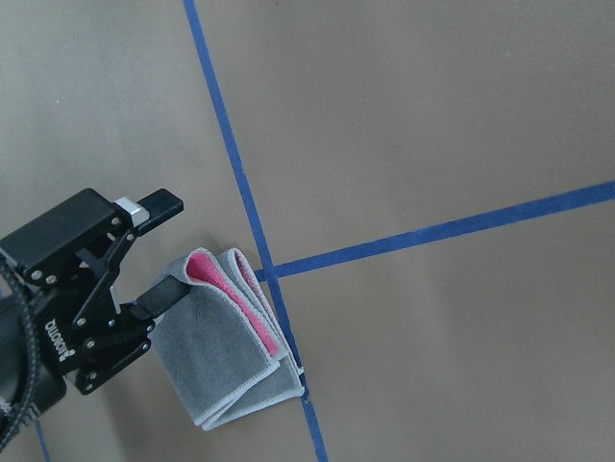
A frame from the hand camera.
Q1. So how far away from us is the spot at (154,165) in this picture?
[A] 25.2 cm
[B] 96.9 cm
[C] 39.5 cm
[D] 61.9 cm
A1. C

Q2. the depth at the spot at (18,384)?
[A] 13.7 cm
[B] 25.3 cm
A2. B

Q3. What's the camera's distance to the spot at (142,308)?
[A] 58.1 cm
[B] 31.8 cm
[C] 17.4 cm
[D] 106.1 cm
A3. B

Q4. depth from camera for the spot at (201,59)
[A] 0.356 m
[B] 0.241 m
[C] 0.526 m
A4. A

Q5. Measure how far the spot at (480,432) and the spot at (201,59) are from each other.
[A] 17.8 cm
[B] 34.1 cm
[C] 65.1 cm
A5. B

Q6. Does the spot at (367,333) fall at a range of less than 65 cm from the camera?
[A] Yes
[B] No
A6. A

